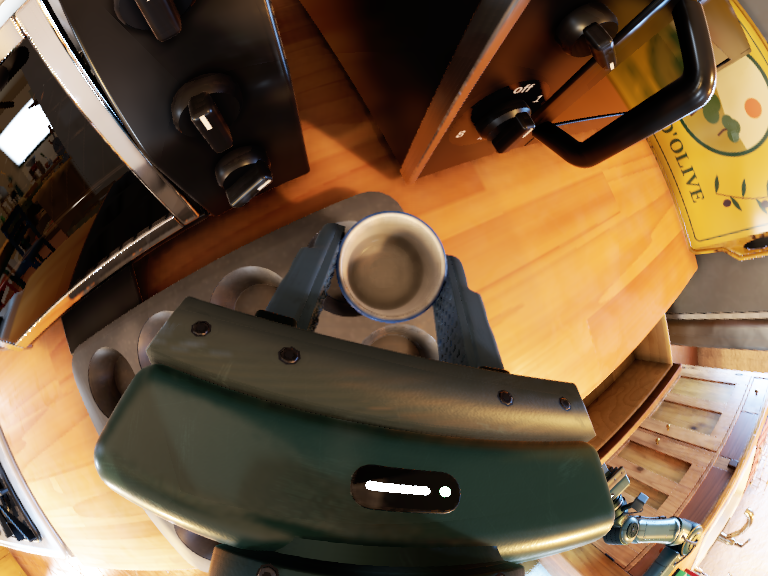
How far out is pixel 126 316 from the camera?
18.5 centimetres

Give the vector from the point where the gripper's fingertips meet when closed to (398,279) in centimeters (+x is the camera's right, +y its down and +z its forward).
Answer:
(0.5, 1.2, 1.0)

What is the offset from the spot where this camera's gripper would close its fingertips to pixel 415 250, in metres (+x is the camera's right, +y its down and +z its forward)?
(0.014, -0.003, 0.005)

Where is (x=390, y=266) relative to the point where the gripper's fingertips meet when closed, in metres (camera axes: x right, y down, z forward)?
(0.001, 0.005, 0.010)

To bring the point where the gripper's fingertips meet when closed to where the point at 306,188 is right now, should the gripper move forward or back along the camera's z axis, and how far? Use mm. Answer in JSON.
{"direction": "forward", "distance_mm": 93}

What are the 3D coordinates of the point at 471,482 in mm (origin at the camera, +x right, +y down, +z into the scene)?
(16, 35, 45)

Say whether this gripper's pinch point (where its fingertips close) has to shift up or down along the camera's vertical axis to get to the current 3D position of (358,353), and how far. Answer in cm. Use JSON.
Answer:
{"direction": "down", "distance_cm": 3.1}

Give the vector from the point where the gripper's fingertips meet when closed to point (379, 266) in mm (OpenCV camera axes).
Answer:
(-5, 5, 9)

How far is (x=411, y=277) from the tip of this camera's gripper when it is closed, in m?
0.018

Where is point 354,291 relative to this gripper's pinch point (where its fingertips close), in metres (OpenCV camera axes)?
(-0.018, 0.018, 0.001)

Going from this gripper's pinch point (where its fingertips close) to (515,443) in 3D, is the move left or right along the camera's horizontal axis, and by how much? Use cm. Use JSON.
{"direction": "right", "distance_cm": 2.6}

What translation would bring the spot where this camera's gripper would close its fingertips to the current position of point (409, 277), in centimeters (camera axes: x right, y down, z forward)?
(1.1, 1.1, 0.9)

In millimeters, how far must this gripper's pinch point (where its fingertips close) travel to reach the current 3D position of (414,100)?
104

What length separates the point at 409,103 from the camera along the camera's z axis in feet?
0.563

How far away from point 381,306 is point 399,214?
1.94 inches

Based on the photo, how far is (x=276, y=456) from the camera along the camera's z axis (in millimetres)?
41

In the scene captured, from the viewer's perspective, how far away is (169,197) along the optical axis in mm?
157

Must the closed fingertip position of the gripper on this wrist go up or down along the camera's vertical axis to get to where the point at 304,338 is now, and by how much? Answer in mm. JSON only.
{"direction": "down", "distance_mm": 27}

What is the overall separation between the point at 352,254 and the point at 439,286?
0.049m

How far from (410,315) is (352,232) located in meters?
0.044
